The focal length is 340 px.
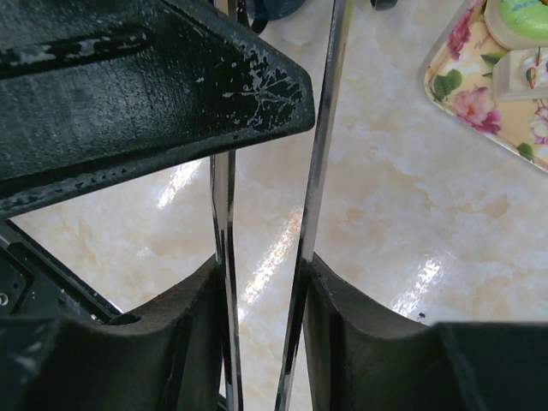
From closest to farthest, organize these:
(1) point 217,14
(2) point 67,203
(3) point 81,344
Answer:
1. (3) point 81,344
2. (1) point 217,14
3. (2) point 67,203

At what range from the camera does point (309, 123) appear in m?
0.074

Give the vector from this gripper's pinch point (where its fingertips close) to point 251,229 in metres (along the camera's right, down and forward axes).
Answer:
(-0.017, 0.000, 0.158)

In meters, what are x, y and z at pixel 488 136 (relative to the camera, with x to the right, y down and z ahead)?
(0.161, -0.054, 0.250)

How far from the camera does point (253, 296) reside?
0.307m

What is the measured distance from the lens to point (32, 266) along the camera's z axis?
35.6cm

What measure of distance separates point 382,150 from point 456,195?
70mm

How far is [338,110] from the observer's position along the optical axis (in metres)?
0.289

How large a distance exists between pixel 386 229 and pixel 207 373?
23.1 centimetres

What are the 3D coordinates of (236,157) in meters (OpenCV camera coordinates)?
(-0.034, -0.047, 0.309)

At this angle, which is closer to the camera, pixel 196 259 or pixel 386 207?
pixel 386 207

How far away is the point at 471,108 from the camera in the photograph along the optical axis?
0.868 ft

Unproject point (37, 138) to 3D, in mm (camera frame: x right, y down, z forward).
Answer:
(-44, -13, 62)

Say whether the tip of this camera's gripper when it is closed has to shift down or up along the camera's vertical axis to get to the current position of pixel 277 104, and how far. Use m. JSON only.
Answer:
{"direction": "up", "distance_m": 0.042}

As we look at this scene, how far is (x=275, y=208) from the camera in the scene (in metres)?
0.302

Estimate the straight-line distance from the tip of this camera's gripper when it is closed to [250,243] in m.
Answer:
0.159

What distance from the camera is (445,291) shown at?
0.273 metres

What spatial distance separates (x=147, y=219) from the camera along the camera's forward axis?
1.077ft

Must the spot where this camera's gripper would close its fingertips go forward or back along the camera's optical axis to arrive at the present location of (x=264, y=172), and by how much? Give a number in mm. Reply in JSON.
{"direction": "forward", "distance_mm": 155}

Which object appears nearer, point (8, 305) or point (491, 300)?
point (491, 300)

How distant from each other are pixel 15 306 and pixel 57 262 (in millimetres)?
65

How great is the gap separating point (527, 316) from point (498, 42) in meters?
0.213

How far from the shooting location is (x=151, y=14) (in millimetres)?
62

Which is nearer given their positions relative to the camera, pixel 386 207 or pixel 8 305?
pixel 386 207

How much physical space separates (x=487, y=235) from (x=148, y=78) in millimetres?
284

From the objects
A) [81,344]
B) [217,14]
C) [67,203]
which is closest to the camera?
[81,344]

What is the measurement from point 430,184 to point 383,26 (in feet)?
0.454
